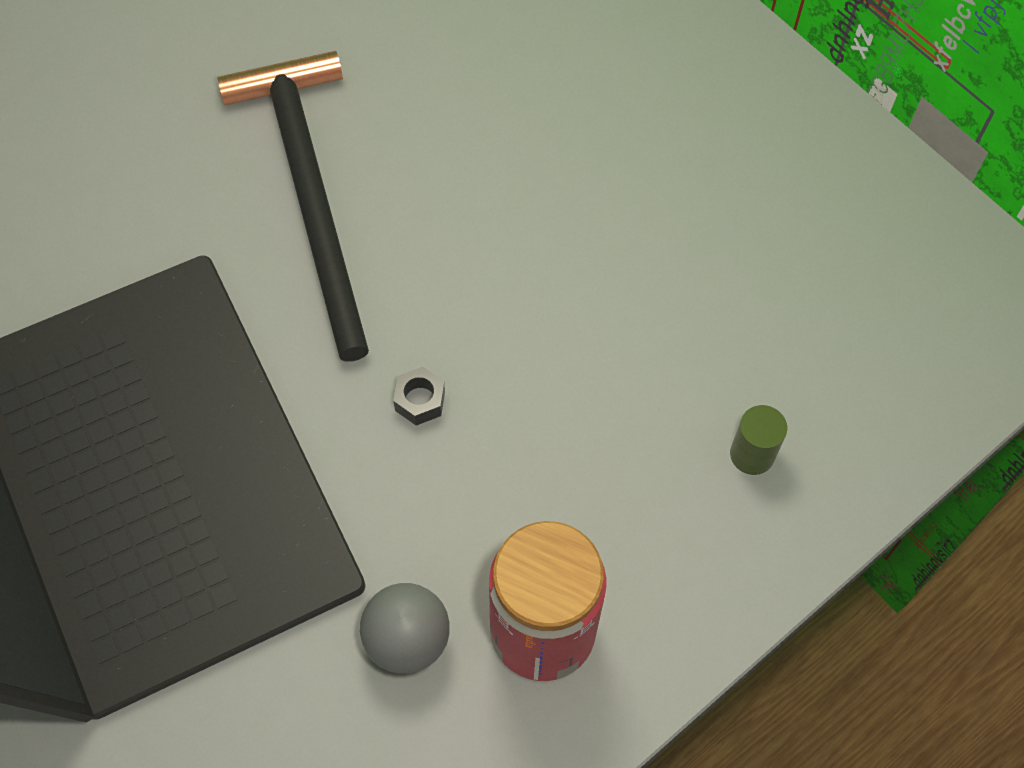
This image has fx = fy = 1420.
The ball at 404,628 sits 102 cm from the camera.
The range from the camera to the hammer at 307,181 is 123 cm.
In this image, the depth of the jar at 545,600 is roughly 95 cm.
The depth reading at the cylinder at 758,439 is 110 cm.
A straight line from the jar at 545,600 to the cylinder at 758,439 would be 25 cm long.
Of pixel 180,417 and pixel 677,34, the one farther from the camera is pixel 677,34.
